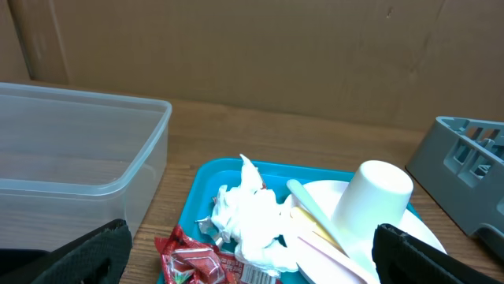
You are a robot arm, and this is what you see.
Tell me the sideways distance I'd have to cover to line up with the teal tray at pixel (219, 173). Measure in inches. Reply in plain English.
Centering the tool tip on the teal tray at pixel (219, 173) calls for a sideways translation of 2.0 inches left.
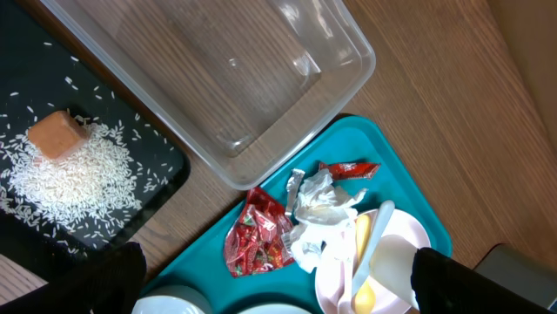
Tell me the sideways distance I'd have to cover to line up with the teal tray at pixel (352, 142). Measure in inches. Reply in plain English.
Centering the tool tip on the teal tray at pixel (352, 142) calls for a sideways translation of 3.9 inches right.
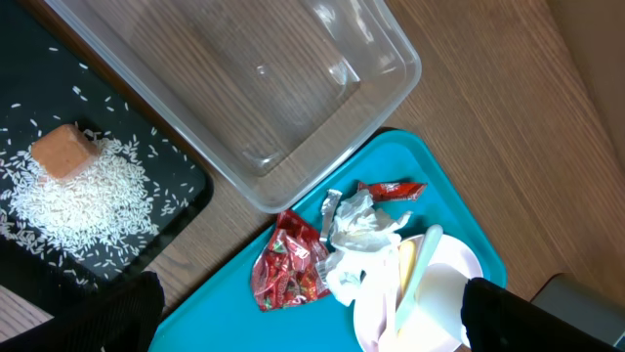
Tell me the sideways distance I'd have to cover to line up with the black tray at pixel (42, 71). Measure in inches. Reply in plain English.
Centering the tool tip on the black tray at pixel (42, 71) calls for a sideways translation of 9.4 inches left.
